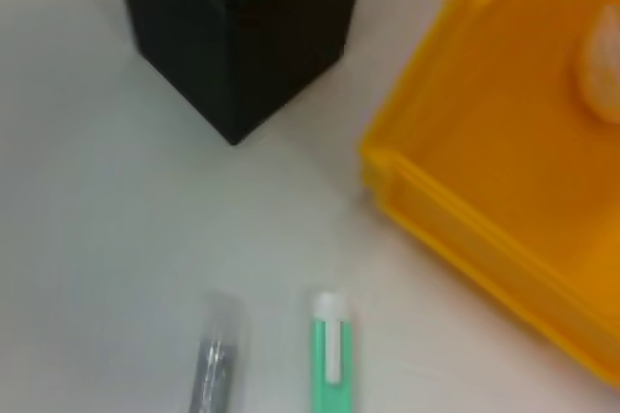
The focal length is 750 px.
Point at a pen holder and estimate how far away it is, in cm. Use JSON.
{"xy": [238, 12], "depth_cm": 26.2}
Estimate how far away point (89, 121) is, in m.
0.351
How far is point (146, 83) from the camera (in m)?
0.358
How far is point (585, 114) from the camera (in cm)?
34.0
